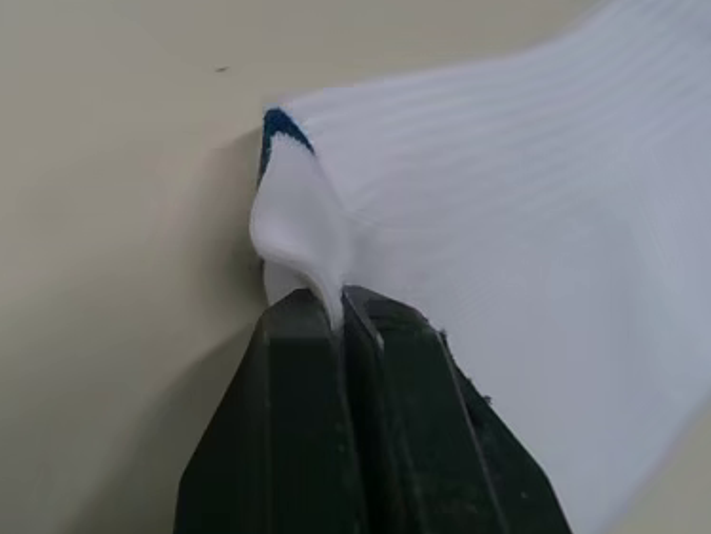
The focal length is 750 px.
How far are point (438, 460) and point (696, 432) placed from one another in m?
0.086

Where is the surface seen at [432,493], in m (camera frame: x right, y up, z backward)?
(0.006, -0.018, -0.062)

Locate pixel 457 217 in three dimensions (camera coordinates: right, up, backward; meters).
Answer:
(0.016, 0.008, -0.124)

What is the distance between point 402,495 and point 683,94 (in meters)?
0.144

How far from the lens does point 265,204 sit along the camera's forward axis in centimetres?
10.3

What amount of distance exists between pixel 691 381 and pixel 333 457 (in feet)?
0.290

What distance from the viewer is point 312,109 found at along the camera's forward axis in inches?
4.92

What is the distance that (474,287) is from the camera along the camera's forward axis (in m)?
0.120

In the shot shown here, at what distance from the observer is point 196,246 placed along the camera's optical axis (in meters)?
0.112

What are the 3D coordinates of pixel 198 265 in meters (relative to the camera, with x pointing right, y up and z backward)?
(-0.023, 0.000, -0.110)

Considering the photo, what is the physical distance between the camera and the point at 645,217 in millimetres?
149

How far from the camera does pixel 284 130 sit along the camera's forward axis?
119 mm

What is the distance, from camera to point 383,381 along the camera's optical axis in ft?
0.234

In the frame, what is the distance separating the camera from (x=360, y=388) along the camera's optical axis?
75 millimetres

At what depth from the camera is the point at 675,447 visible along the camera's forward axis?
125mm

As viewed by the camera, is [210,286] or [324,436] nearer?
[324,436]

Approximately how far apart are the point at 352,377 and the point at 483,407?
0.013m

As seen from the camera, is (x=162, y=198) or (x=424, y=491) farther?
(x=162, y=198)

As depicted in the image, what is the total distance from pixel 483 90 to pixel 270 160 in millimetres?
52

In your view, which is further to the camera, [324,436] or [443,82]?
[443,82]

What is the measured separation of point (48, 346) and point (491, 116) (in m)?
0.088

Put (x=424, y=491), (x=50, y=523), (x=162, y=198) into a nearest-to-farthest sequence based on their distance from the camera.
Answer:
(x=424, y=491), (x=50, y=523), (x=162, y=198)

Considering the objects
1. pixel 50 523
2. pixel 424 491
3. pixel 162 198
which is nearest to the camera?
pixel 424 491
